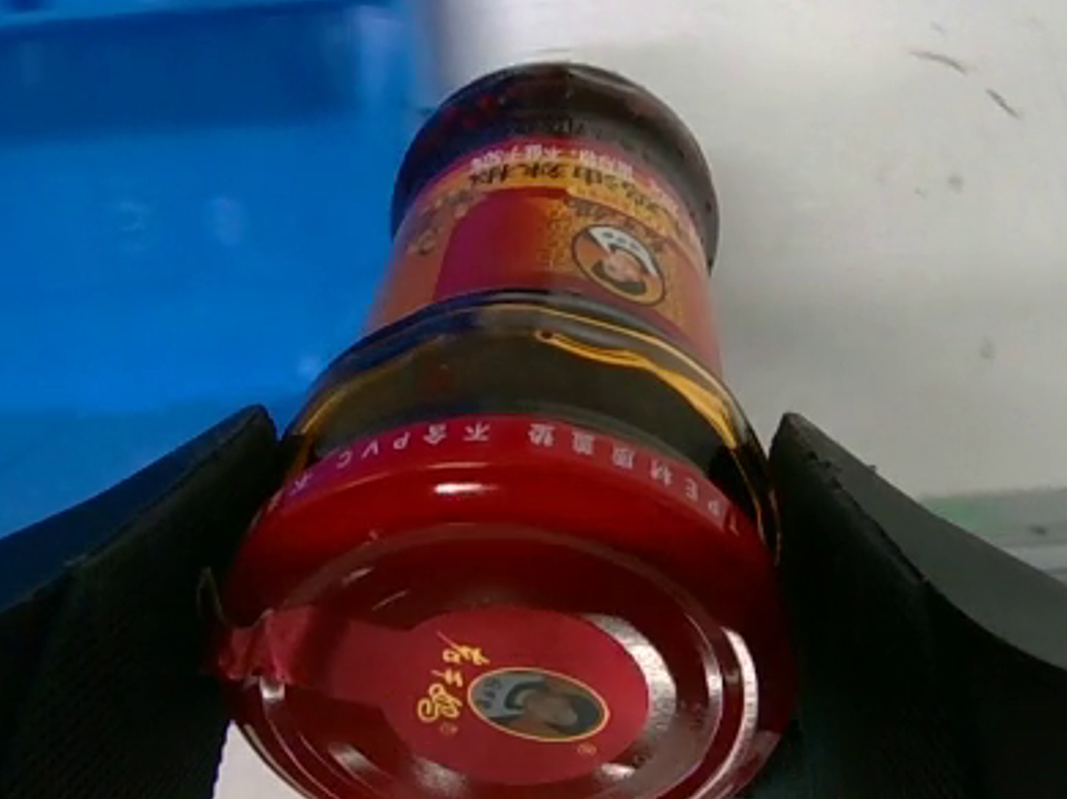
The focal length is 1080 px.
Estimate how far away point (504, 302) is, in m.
0.13
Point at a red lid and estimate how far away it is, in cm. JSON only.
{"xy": [504, 638], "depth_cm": 11.1}
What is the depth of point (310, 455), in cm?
11.5
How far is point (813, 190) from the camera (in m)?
0.33
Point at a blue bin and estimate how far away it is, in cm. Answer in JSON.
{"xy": [56, 127], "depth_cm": 34.3}
